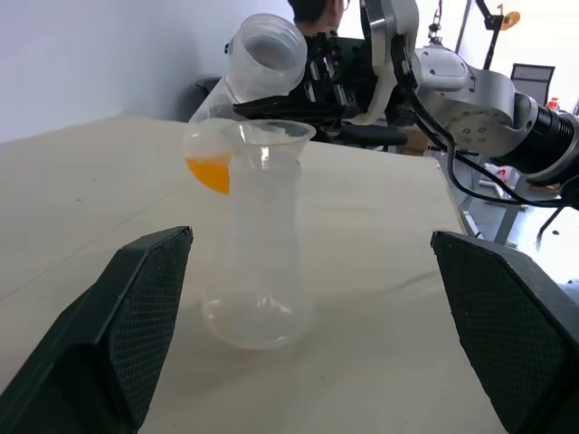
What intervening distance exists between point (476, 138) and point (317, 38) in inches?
6.47

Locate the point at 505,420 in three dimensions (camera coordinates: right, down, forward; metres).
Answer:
(0.042, 0.040, 0.069)

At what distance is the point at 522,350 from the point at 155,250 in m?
0.074

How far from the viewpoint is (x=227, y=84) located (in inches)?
9.64

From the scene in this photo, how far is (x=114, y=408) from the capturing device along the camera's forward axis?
6.1 centimetres

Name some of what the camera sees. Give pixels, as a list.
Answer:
- clear funnel (258, 133)
- tilted clear flask (255, 63)

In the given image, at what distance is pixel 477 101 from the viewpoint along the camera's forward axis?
0.898 feet

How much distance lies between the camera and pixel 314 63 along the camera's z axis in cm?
23.9

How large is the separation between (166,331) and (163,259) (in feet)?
0.055

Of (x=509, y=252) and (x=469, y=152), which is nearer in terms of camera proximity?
(x=509, y=252)

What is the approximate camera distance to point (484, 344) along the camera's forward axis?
0.246 feet

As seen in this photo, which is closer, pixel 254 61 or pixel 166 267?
pixel 166 267

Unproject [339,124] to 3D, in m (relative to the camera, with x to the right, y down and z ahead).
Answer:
(0.034, -0.066, 0.248)

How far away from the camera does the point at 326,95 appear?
243 mm

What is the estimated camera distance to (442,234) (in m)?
0.097

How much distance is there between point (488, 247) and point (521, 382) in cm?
2.7

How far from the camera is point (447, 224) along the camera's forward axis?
0.479 metres

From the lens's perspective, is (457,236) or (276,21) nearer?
(457,236)
